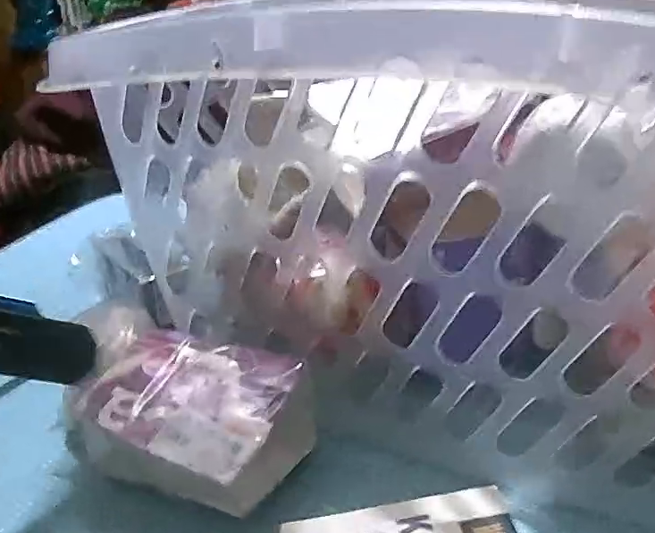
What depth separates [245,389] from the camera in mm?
177

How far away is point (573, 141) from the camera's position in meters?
0.12

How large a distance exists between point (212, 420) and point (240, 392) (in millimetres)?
11

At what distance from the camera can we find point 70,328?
18.7 centimetres

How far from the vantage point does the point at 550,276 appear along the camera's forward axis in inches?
5.33

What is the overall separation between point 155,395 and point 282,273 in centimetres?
4.9

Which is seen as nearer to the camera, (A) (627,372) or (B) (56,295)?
(A) (627,372)

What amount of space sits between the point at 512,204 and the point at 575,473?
75 millimetres

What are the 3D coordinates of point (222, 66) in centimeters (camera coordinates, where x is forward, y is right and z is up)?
(14.9, -2.5, 4.6)

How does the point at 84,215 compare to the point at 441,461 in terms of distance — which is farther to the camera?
the point at 84,215

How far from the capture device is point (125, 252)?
0.876 feet

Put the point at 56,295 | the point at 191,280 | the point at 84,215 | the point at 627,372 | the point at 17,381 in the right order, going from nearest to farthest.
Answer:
the point at 627,372
the point at 191,280
the point at 17,381
the point at 56,295
the point at 84,215

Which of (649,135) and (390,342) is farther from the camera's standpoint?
(390,342)

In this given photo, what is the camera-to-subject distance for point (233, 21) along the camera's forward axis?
14.2 cm

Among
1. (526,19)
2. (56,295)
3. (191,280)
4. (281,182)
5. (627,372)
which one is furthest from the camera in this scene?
(56,295)

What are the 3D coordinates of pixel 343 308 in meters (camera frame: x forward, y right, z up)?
(0.175, 0.004, -0.011)

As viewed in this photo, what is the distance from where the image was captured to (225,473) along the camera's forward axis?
0.525ft

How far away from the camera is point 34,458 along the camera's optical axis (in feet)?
0.70

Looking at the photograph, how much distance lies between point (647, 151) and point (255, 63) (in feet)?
0.27

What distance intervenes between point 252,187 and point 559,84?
9.0 centimetres

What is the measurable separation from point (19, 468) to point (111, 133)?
0.12m

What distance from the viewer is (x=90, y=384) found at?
0.629 feet

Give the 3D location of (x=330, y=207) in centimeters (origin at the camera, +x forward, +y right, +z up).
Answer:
(16.1, 0.0, 1.4)
